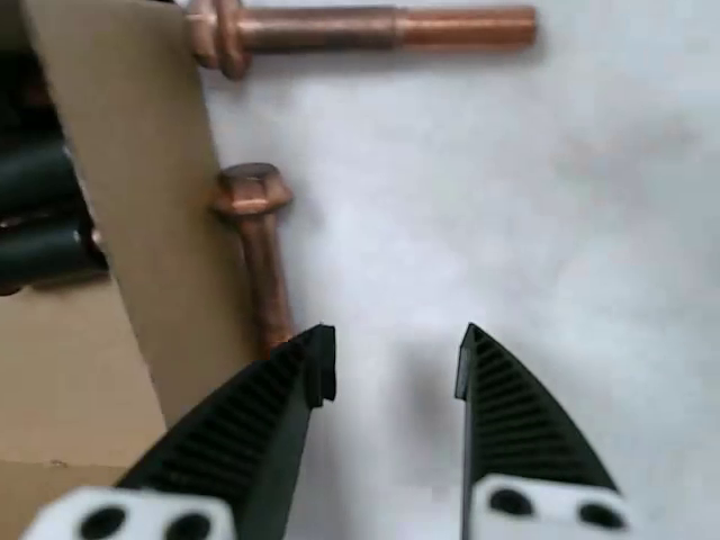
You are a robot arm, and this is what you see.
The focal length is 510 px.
Q: The spot at (268, 377) — depth?
A: Roughly 110 mm.
Q: Less than 280 mm from the camera: is that where the spot at (325, 360) is?
A: Yes.
Q: please estimate depth for the spot at (533, 52)
A: 121 mm.
Q: Is it the spot at (381, 519) or the spot at (124, 68) that's closer to the camera?
A: I'd say the spot at (124, 68).
Q: in the picture how much farther away the spot at (51, 164) is than the spot at (442, 17)
A: That's about 24 mm.
